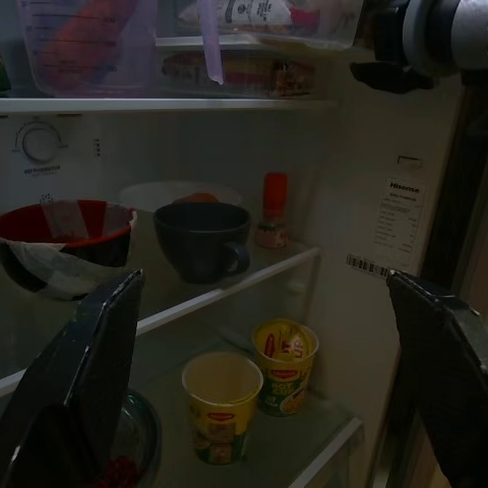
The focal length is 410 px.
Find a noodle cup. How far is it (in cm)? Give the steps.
Location: (286, 361)
Edge pixels: (283, 318), (293, 413)
Apparent span = √((293 - 283)² + (413 - 318)²) = 96 px
Physical span ≈ 12.0 cm
Depth = focal length × physical span / apparent span = 410 × 12.0 / 96 = 51.2 cm
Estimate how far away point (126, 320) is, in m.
0.092
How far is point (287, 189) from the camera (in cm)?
48.3
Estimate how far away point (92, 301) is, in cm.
8.6
